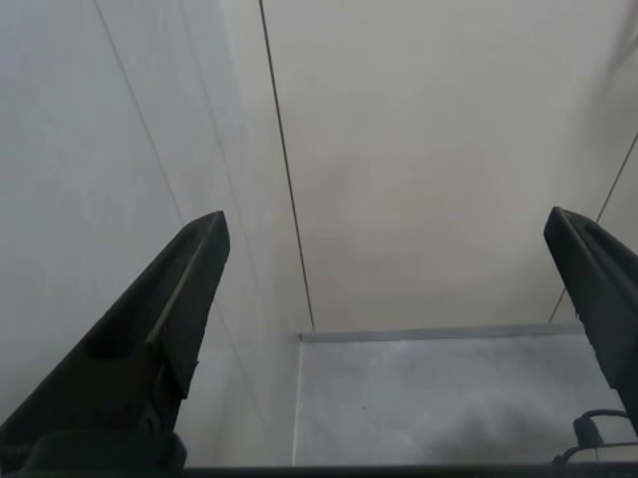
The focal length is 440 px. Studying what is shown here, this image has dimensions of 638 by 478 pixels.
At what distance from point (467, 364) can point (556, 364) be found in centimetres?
16.3

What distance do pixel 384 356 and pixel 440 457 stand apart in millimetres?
189

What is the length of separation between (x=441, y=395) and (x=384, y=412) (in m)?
0.104

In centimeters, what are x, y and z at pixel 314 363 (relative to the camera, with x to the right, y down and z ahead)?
(-0.7, 22.1, 77.4)

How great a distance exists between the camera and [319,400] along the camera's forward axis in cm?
73.2

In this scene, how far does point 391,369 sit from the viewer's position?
0.762m

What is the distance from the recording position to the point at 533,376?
29.02 inches

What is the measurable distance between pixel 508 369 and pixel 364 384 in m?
0.260

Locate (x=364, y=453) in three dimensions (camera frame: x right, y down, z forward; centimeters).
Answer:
(7.3, 33.8, 67.4)

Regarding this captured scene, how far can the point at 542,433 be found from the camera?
67.2 centimetres

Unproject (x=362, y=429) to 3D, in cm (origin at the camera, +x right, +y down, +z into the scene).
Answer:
(7.1, 31.1, 69.8)

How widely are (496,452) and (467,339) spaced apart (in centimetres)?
19.9

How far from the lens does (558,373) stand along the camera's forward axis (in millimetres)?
735

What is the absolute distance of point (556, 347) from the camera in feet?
2.536

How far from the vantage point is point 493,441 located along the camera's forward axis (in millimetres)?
671

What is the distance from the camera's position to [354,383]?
751 millimetres

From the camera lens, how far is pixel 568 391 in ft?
2.345

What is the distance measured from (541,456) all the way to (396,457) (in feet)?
0.763
